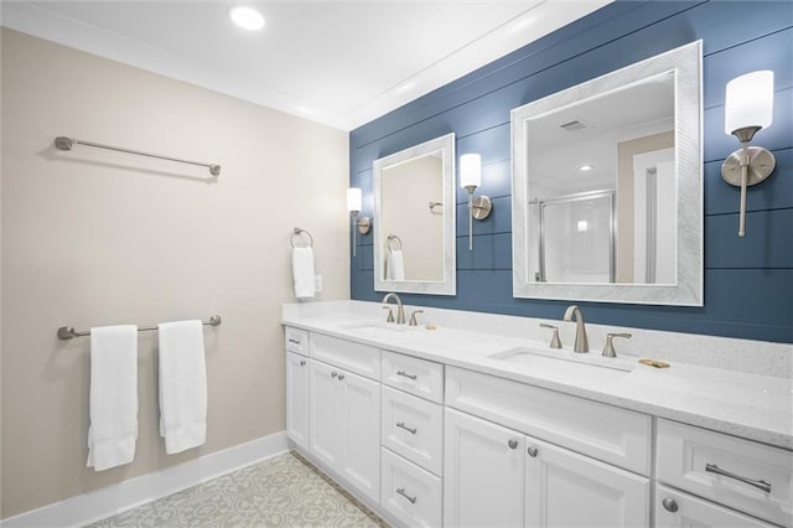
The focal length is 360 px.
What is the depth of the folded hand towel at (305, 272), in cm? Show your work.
Edge pixels: (301, 247), (306, 298)
Real size: about 36.9 cm
Size in pixels = sqrt((306 - 301)^2 + (298 - 247)^2) = 51 px
Distance = focal length * real size / size in pixels = 360 * 36.9 / 51 = 260.5 cm
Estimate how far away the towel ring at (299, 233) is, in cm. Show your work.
Edge pixels: (290, 240), (313, 240)
Real size: about 16.8 cm
Size in pixels = 313 - 290 = 23 px
Distance = focal length * real size / size in pixels = 360 * 16.8 / 23 = 263.0 cm
